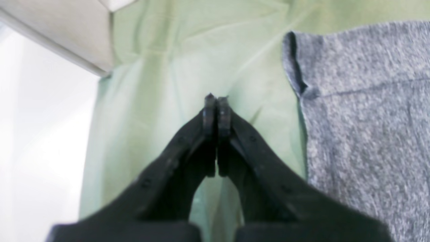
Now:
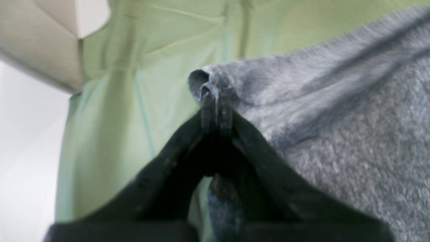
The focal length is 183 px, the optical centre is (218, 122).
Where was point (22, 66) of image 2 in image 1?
[49, 43]
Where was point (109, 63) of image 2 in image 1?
[143, 45]
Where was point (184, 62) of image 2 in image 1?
[233, 51]
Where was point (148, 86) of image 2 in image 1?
[187, 77]
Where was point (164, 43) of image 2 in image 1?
[208, 26]
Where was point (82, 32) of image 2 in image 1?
[114, 3]
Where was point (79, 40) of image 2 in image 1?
[110, 13]
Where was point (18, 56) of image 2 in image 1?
[45, 32]
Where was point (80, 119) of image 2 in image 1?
[110, 106]
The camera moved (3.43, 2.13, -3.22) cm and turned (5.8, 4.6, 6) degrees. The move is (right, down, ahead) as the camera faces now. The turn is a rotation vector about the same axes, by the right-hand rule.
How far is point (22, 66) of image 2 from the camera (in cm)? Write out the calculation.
Match in image 1: (49, 43)
Lens distortion: too large to triangulate
Depth by eye ~ 19.1 cm
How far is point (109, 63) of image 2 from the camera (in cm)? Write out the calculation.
Match in image 1: (143, 45)
Lens distortion: small
With the camera's turn undone = (143, 45) rotated by (-5.8, -4.6, -6) degrees = (121, 72)
Disparity in x = 121 - 109 = 12 px
Pixels from centre = 121 - 218 = -97 px
Depth = (focal length * move right - pixels from centre * move ahead) / disparity = (183 * 3.43 - (-97) * (-3.22)) / 12 = (627.69 - 312.34) / 12 = 315.35 / 12 = 26.3 cm
